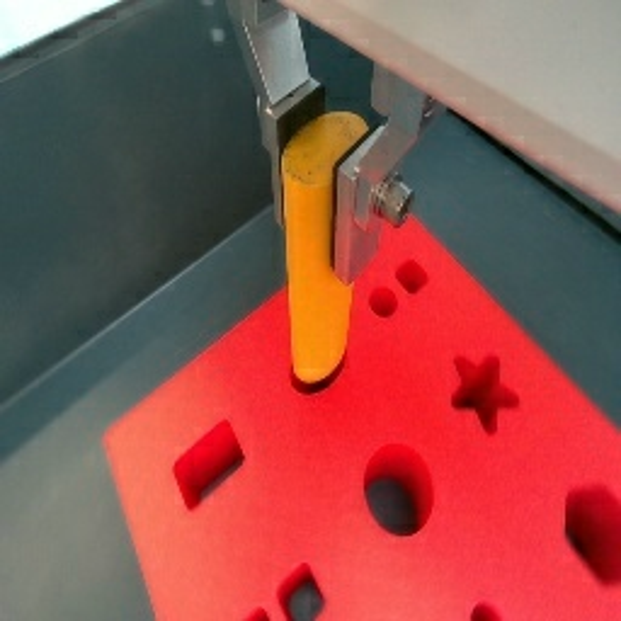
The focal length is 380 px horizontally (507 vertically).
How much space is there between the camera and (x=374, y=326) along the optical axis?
0.24 metres

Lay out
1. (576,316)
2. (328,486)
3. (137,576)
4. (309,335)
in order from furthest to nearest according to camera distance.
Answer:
(576,316) → (137,576) → (328,486) → (309,335)

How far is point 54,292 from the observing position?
278mm

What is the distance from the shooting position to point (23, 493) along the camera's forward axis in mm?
256

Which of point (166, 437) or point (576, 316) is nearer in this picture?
point (166, 437)

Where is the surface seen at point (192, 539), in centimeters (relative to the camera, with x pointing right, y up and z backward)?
(-5.6, -8.7, -19.0)

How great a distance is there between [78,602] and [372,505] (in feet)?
0.60

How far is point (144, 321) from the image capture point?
1.020 feet

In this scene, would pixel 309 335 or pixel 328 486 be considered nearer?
pixel 309 335

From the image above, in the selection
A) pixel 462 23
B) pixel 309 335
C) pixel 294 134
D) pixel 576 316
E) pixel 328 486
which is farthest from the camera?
pixel 576 316

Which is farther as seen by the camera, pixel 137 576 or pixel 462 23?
pixel 137 576

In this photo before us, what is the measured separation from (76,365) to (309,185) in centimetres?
26.1

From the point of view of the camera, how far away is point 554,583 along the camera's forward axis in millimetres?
171

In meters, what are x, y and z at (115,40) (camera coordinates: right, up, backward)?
(-0.123, 0.132, -0.244)

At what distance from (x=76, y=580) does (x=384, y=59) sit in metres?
0.27

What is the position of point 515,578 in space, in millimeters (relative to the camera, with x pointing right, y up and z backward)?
(98, -93, -173)

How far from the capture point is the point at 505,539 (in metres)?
0.18

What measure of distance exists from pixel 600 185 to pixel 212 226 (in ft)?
0.99

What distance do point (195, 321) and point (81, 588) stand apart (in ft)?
0.50

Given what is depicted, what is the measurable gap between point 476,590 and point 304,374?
0.361ft

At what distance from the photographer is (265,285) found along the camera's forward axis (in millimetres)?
319

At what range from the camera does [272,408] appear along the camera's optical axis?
0.714 feet

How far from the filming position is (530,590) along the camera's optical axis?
0.17 m
